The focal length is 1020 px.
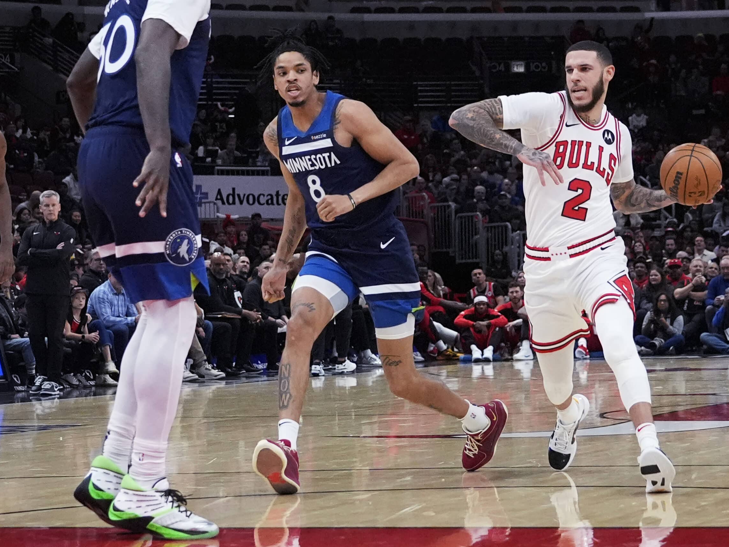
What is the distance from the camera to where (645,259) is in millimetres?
17967

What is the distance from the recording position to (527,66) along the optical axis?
28.8m

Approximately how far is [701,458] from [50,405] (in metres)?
6.53

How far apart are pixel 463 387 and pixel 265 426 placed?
3.62 meters

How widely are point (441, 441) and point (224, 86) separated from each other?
21.4m

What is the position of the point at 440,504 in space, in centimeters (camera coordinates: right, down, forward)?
(30, 91, 400)

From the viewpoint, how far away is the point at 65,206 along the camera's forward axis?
16.9m

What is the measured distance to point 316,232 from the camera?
5220 mm

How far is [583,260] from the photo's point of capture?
4.95 meters

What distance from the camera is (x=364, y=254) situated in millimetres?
5102

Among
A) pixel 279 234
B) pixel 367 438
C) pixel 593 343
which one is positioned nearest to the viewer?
pixel 367 438

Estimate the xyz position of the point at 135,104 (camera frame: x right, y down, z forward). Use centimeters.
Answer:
(-80, -59, 355)

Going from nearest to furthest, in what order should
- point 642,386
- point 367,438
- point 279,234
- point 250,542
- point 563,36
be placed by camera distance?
1. point 250,542
2. point 642,386
3. point 367,438
4. point 279,234
5. point 563,36

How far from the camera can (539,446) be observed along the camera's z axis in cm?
578

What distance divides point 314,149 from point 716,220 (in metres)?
18.1

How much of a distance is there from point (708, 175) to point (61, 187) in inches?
571

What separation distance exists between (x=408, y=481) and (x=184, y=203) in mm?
1758

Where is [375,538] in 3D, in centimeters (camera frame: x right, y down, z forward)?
(4, 86, 330)

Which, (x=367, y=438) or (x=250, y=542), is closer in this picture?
(x=250, y=542)

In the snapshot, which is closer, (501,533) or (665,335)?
(501,533)

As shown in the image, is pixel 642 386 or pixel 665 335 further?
pixel 665 335

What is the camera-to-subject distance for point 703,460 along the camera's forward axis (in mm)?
4916

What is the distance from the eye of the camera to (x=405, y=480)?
15.2ft
